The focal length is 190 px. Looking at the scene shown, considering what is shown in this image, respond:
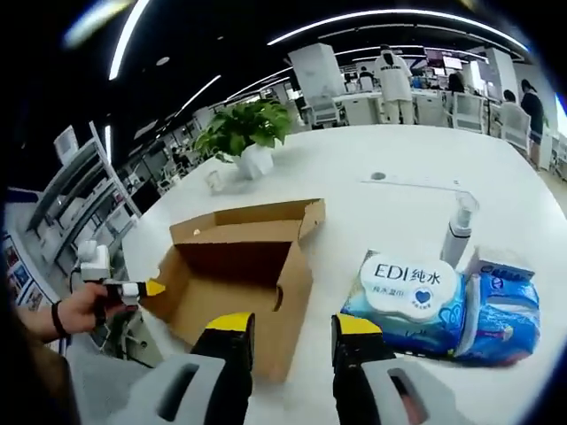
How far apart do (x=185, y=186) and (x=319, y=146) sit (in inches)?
36.98

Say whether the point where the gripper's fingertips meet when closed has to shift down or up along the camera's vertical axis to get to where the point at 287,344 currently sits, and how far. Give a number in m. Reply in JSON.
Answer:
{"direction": "down", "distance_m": 0.077}

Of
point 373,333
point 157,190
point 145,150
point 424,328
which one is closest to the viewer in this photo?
point 373,333

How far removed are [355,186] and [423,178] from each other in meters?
0.180

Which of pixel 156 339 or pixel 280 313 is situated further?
pixel 156 339

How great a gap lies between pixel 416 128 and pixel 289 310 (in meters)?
0.923

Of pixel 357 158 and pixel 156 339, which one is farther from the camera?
pixel 357 158

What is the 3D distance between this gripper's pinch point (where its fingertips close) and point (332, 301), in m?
0.133

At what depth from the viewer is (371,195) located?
389mm

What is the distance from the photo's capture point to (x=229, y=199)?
62.5cm

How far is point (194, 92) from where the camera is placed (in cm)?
369.6

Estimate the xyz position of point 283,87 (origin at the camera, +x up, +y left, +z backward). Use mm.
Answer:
(4327, 317, -4549)

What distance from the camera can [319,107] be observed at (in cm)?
276.3

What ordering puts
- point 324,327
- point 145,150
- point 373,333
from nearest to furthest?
point 373,333 → point 324,327 → point 145,150

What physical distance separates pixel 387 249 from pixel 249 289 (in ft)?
0.783

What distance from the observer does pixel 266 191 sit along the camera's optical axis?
0.568 meters

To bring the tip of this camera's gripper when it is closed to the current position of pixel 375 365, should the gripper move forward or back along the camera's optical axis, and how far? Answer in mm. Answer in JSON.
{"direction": "back", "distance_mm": 73}

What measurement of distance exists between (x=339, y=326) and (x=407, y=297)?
102mm

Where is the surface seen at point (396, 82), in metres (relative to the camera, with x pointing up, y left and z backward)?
(1.868, -1.321, -1.580)

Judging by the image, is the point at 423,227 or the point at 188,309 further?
the point at 188,309

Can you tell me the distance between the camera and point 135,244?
71.3 centimetres

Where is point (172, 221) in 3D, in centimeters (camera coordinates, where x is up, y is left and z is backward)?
(2.8, 53.4, -70.3)

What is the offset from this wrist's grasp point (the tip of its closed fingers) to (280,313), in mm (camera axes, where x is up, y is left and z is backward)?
(-29, 24, -43)

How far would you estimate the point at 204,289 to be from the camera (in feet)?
1.091

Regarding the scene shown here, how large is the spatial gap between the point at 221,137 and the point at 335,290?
599mm

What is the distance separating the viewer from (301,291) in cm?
23.0

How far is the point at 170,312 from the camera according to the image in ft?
0.973
